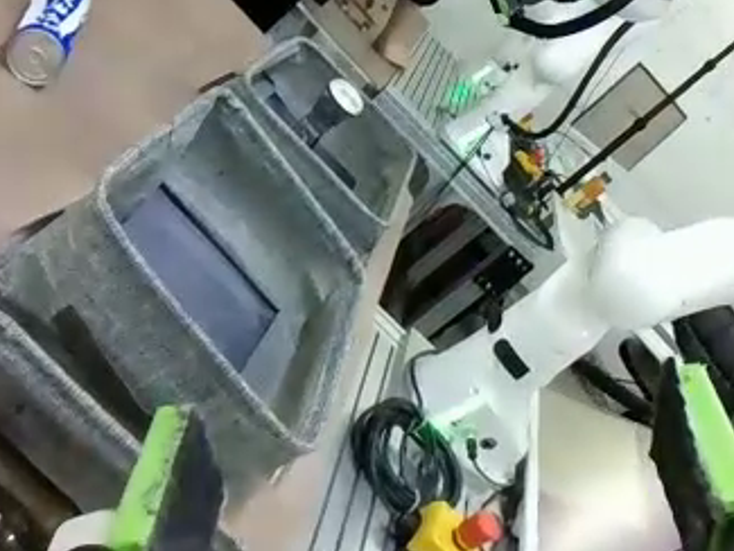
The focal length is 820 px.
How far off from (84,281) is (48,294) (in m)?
0.03

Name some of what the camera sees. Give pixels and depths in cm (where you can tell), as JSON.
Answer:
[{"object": "blue can", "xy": [50, 30], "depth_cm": 63.9}, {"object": "Plastic basket", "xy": [197, 278], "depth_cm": 67.9}, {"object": "Can basket", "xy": [312, 107]}]

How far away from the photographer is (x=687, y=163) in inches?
132.18

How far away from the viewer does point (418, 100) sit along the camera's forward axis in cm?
217.9

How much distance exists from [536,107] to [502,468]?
1325 mm

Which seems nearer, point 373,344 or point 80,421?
point 80,421

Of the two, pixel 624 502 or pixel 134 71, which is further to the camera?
pixel 624 502

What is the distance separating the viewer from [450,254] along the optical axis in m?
2.60

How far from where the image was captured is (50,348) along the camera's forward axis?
0.48m

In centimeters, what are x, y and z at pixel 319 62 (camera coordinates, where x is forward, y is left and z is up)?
(104.0, 6.3, 27.7)

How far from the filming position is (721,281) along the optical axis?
0.90 metres

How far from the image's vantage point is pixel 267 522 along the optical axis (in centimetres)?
58.1

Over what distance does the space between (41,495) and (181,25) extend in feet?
2.31

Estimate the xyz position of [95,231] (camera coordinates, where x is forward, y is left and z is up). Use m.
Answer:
(0.452, 0.155, 0.023)

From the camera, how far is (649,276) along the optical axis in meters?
0.92

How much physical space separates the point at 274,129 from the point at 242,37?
34.1cm

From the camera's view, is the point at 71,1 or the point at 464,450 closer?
the point at 71,1

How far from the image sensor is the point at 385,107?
194.9 cm
